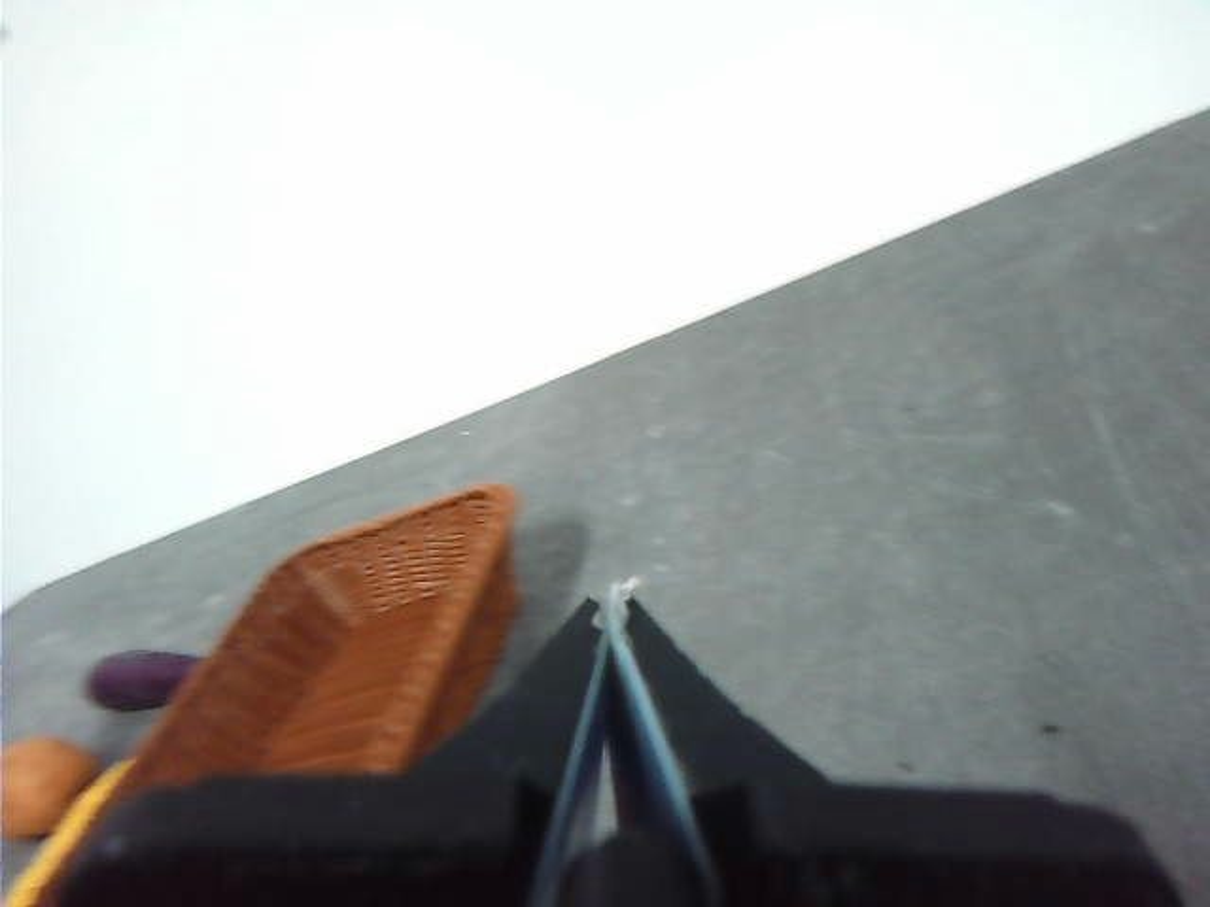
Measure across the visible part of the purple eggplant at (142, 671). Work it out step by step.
Physical span ≈ 4.0 cm
Endpoints: (142, 650), (142, 709)
Apparent span = 709 − 650 = 59 px
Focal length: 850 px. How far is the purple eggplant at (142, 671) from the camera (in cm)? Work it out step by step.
Depth = focal length × physical span / apparent span = 850 × 4.0 / 59 = 57.6 cm
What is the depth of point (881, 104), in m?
0.668
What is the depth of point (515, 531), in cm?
60.1
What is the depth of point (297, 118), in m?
0.710
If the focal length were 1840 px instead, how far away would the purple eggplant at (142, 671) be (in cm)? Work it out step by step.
Depth = focal length × physical span / apparent span = 1840 × 4.0 / 59 = 124.7 cm
